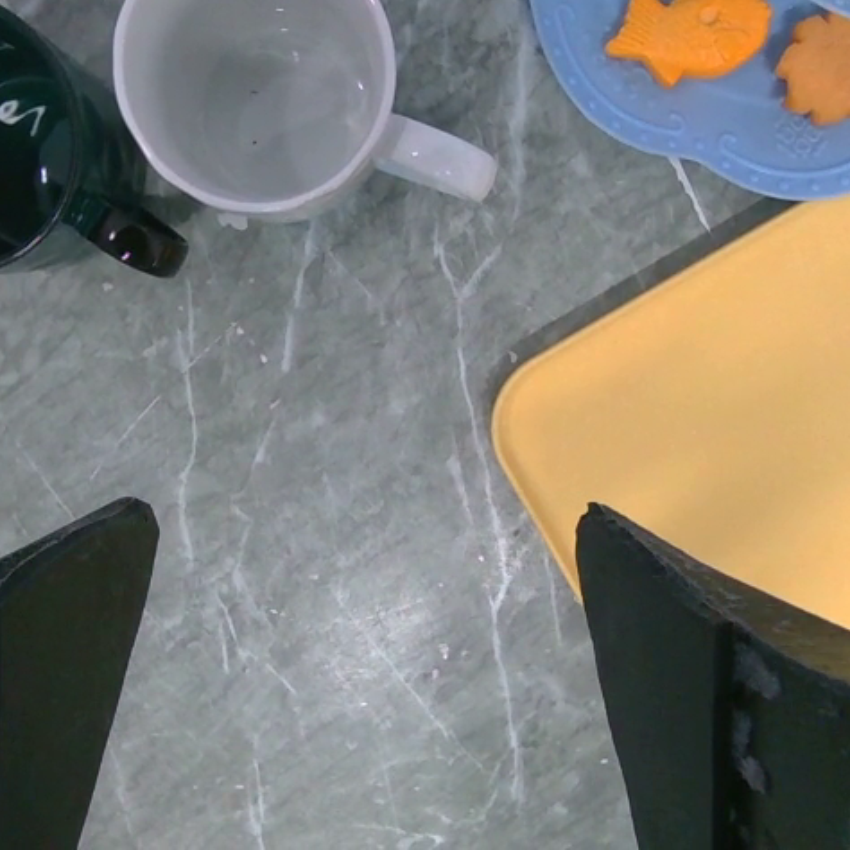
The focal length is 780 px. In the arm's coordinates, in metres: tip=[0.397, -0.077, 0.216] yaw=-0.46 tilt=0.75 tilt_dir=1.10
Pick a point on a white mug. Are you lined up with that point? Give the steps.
White mug: pixel (253, 69)
Spot straight below the gripper: (374, 400)
Error right in the picture: about -0.050 m
Error up in the picture: about 0.137 m
Picture right, in the arm's axes = (cos(yaw), sin(yaw)) = (cos(-0.46), sin(-0.46)) = (0.896, -0.444)
Picture up, in the arm's axes = (-sin(yaw), cos(yaw)) = (0.444, 0.896)
Move = error right * picture right + error up * picture up = -0.050 * (0.896, -0.444) + 0.137 * (0.444, 0.896) = (0.016, 0.145) m
New position = tip + move = (0.397, -0.077) + (0.016, 0.145) = (0.413, 0.068) m
Distance to move = sqrt(0.016^2 + 0.145^2) = 0.146 m
Lined up (within 0.02 m)? 0.146 >= 0.02, so no
